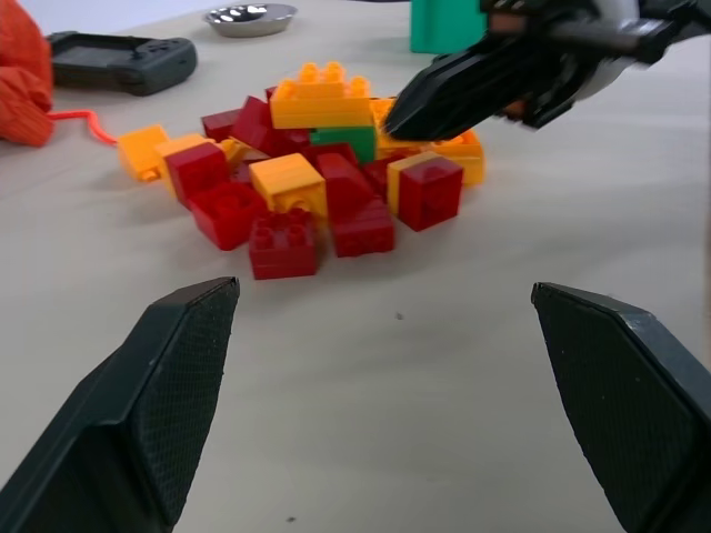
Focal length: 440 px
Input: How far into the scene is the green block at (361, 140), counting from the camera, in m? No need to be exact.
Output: 0.26m
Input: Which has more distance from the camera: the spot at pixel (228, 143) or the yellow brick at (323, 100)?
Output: the spot at pixel (228, 143)
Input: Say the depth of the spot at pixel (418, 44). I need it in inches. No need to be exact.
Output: 21in
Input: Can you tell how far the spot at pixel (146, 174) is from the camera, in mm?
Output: 294mm
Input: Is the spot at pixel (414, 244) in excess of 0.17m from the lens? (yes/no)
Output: yes
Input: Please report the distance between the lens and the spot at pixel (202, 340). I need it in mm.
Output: 78mm
